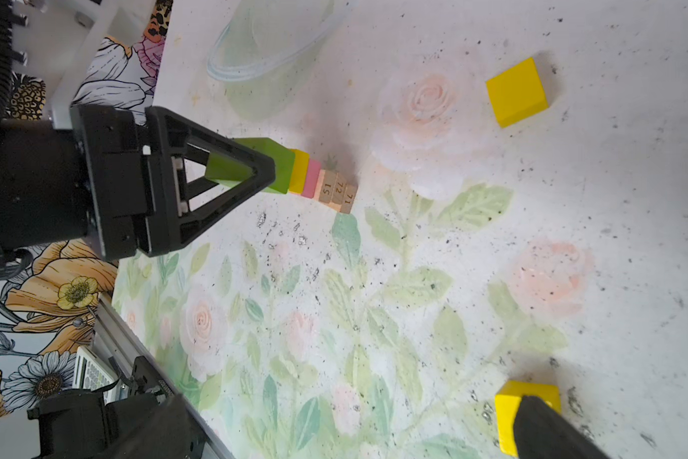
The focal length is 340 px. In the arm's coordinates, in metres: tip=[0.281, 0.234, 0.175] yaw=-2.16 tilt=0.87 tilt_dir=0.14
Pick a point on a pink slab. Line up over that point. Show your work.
Pink slab: pixel (312, 179)
Spot straight below the gripper: (500, 334)
Gap right in the picture ≈ -0.122 m
Gap up in the picture ≈ 0.107 m
Picture right, in the arm's axes = (cos(yaw), sin(yaw)) = (cos(-2.16), sin(-2.16)) = (-0.556, -0.831)
Picture up, in the arm's axes = (-sin(yaw), cos(yaw)) = (0.831, -0.556)
Move = gap right * picture right + gap up * picture up = -0.122 * (-0.556, -0.831) + 0.107 * (0.831, -0.556) = (0.157, 0.042) m
Target = tip + move = (0.281, 0.234) + (0.157, 0.042) = (0.438, 0.276) m
Length of the move = sqrt(0.157^2 + 0.042^2) = 0.163 m
Lined up before the move (within 0.02 m)? 0.163 >= 0.02, so no
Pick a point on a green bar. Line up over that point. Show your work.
Green bar: pixel (278, 162)
Spot straight below the gripper: (500, 334)
Gap right in the picture ≈ -0.119 m
Gap up in the picture ≈ 0.110 m
Picture right, in the arm's axes = (cos(yaw), sin(yaw)) = (cos(-2.16), sin(-2.16)) = (-0.556, -0.831)
Picture up, in the arm's axes = (-sin(yaw), cos(yaw)) = (0.831, -0.556)
Move = gap right * picture right + gap up * picture up = -0.119 * (-0.556, -0.831) + 0.110 * (0.831, -0.556) = (0.158, 0.038) m
Target = tip + move = (0.281, 0.234) + (0.158, 0.038) = (0.439, 0.272) m
Length of the move = sqrt(0.158^2 + 0.038^2) = 0.163 m
Lined up before the move (within 0.02 m)? 0.163 >= 0.02, so no
